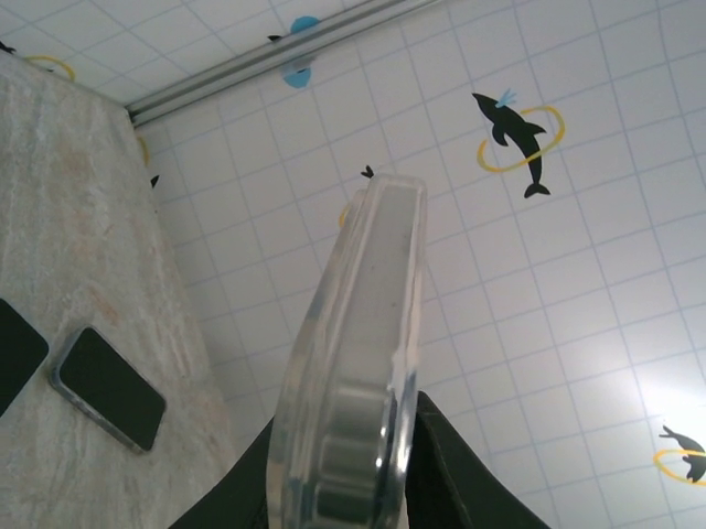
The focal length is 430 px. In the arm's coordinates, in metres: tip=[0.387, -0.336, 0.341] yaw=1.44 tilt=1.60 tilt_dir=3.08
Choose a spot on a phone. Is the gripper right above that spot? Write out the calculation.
Phone: pixel (92, 375)
Spot straight below the gripper: left of the picture
Gap right in the picture ~ 0.094 m
Gap up in the picture ~ 0.276 m
Picture right, in the arm's axes = (cos(yaw), sin(yaw)) = (cos(1.44), sin(1.44)) = (0.130, 0.991)
Picture up, in the arm's axes = (-sin(yaw), cos(yaw)) = (-0.991, 0.130)
Move = gap right * picture right + gap up * picture up = 0.094 * (0.130, 0.991) + 0.276 * (-0.991, 0.130) = (-0.261, 0.129) m
Target = tip + move = (0.387, -0.336) + (-0.261, 0.129) = (0.126, -0.207) m
Distance to move = sqrt((-0.261)**2 + 0.129**2) = 0.291 m
Lined up (within 0.02 m)? 0.291 >= 0.02, so no
